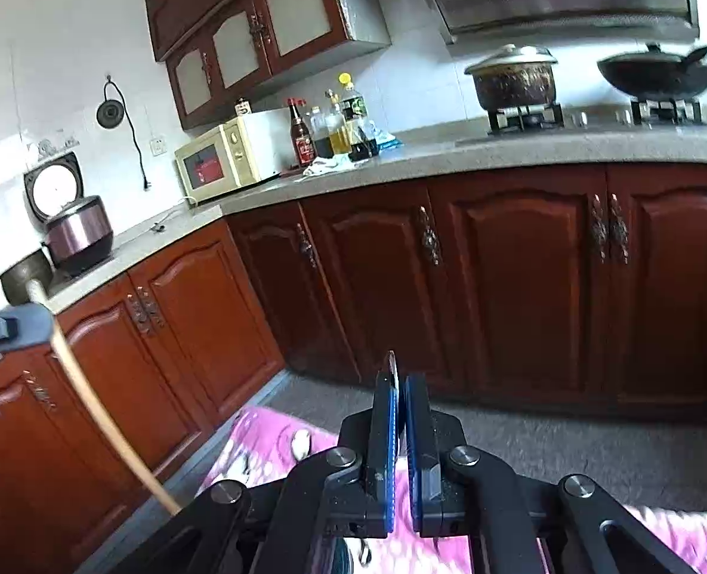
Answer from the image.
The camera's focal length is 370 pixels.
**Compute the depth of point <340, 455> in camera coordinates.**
Depth: 77 millimetres.

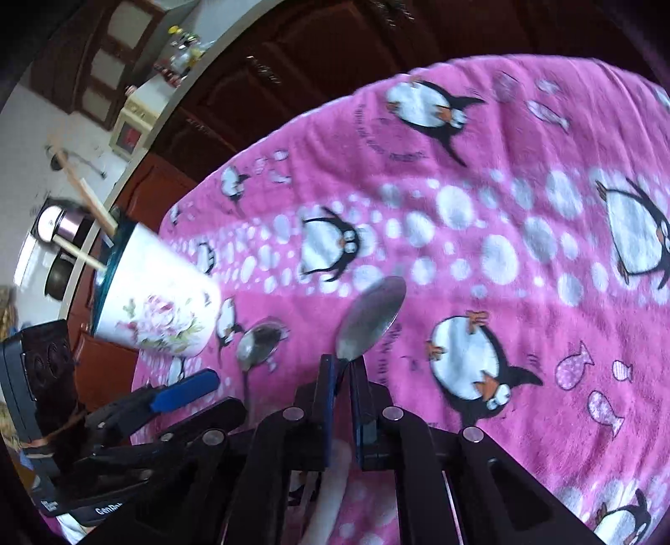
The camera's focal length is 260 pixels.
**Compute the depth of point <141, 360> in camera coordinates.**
Depth: 338 millimetres.

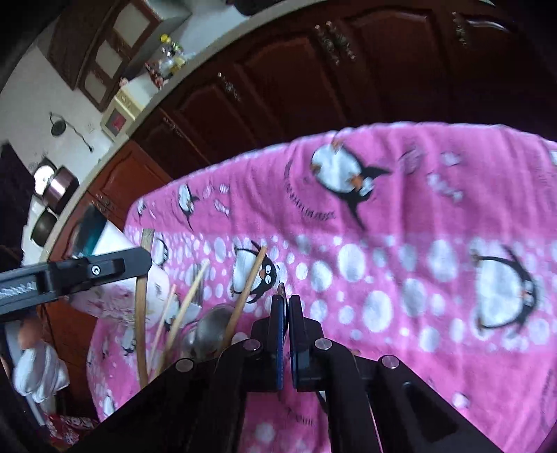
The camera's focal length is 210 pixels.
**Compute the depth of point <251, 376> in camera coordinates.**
Depth: 66 millimetres.

